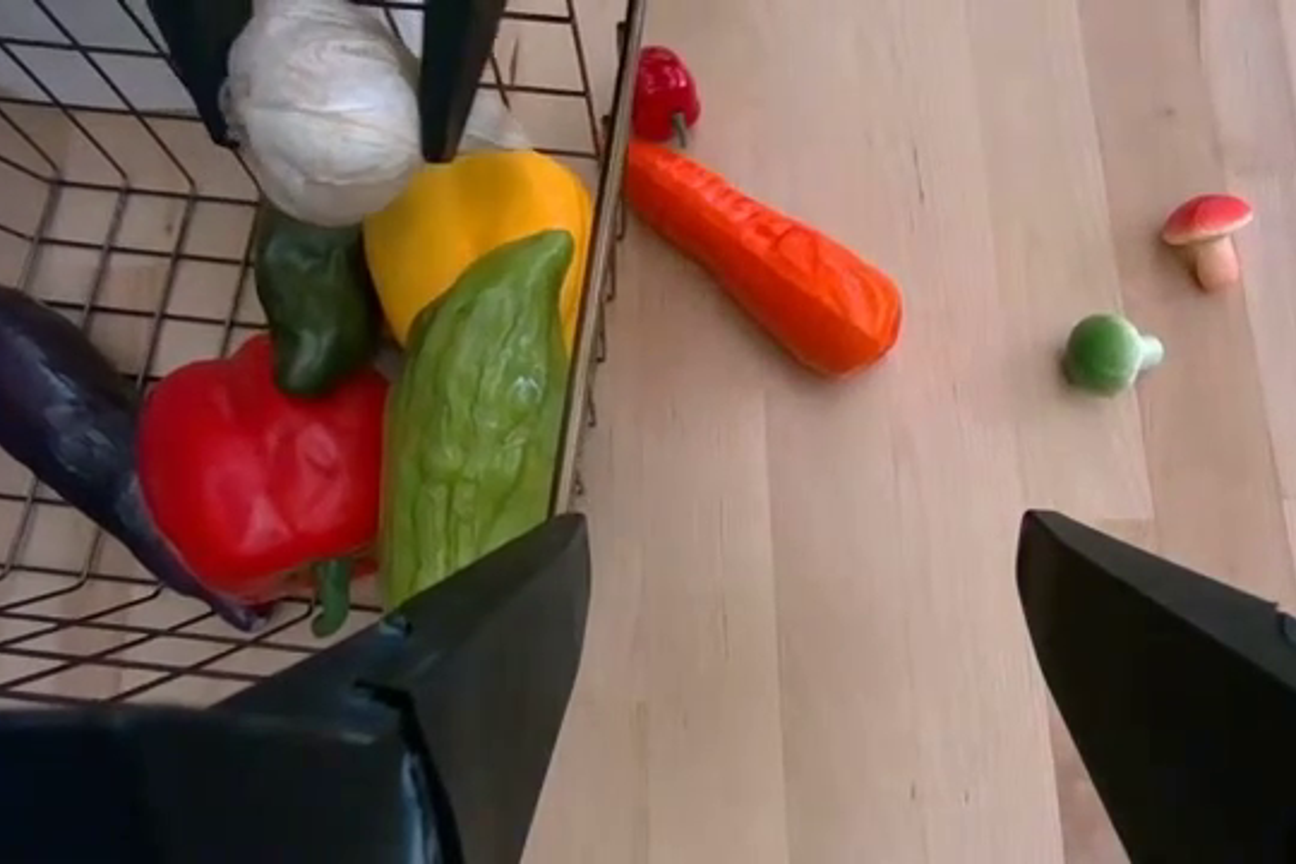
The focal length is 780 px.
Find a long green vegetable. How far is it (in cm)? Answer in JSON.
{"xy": [476, 411], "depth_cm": 20.7}
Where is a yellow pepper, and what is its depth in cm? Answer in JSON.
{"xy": [476, 229], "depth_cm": 23.7}
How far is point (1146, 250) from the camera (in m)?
0.31
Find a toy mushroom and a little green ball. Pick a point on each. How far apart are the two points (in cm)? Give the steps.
Toy mushroom: pixel (1208, 234), depth ≈ 28.7 cm
Little green ball: pixel (1110, 354), depth ≈ 27.4 cm
Offset in the image plane ≈ 6.4 cm
Depth offset = 28.7 - 27.4 = 1.3 cm
Total distance = sqrt(offset in the image plane^2 + depth offset^2) = sqrt(6.4^2 + 1.3^2) = 6.5 cm
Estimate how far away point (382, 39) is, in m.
0.18
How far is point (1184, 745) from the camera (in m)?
0.07
